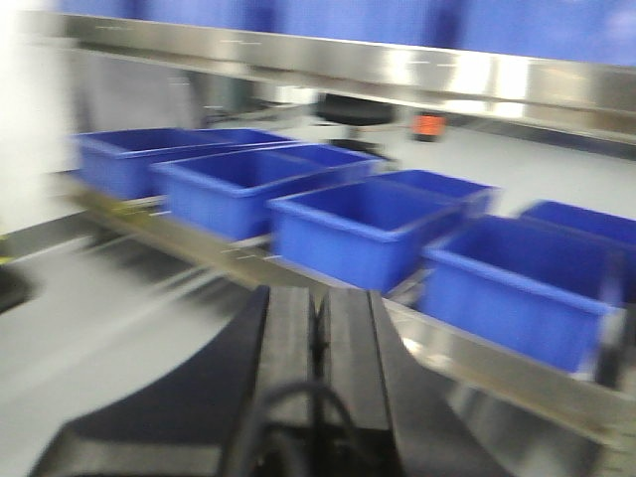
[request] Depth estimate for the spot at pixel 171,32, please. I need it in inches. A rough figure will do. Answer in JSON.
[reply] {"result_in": 50}
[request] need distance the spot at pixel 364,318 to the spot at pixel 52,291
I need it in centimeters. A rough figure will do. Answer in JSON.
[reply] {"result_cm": 185}
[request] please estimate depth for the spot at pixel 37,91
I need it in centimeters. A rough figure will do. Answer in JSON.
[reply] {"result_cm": 179}
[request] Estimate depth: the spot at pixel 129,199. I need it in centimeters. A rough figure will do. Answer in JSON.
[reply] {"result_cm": 162}
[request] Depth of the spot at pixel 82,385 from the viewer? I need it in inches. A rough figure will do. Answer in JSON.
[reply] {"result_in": 52}
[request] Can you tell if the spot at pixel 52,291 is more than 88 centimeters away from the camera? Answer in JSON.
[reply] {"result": true}
